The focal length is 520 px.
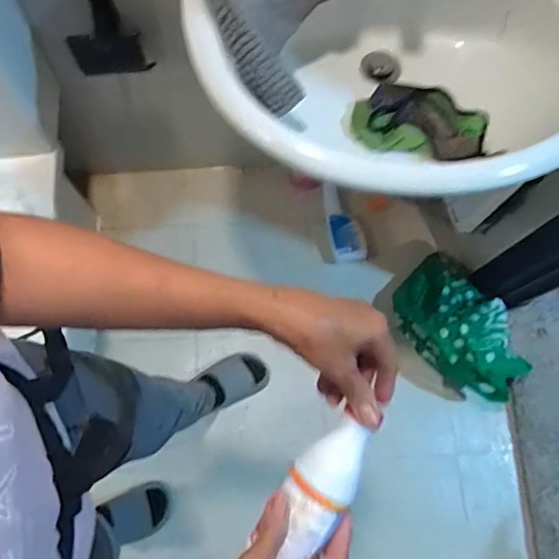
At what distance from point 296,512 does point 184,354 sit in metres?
0.917

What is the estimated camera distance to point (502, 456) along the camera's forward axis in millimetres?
1210

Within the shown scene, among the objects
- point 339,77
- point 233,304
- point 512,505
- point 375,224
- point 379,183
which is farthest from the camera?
point 375,224

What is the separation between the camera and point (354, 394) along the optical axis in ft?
1.293

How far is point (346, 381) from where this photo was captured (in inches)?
15.33

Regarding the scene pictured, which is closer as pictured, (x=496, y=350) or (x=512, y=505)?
(x=496, y=350)

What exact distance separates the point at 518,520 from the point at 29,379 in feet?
3.671

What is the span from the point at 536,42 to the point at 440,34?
0.406 ft

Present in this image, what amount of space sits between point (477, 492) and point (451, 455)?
92 millimetres

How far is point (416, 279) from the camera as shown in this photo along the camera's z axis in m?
1.271

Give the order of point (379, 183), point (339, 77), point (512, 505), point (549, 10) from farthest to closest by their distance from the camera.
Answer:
point (512, 505)
point (339, 77)
point (549, 10)
point (379, 183)

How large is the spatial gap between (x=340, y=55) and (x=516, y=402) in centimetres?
90.0

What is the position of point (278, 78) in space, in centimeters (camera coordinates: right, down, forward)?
(-0.2, -24.1, 61.5)

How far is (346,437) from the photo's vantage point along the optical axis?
16.28 inches

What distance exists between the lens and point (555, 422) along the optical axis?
1222 millimetres

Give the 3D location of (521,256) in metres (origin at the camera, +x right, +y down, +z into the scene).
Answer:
(0.466, -0.045, 1.026)

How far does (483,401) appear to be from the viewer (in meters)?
1.242

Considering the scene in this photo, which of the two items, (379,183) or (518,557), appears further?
(518,557)

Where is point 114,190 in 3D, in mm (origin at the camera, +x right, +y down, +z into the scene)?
(-455, -243, 1386)

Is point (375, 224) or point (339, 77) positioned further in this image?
point (375, 224)

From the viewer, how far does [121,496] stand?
1151 millimetres

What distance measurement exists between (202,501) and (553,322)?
92.6cm

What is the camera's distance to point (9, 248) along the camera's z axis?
32.4 cm
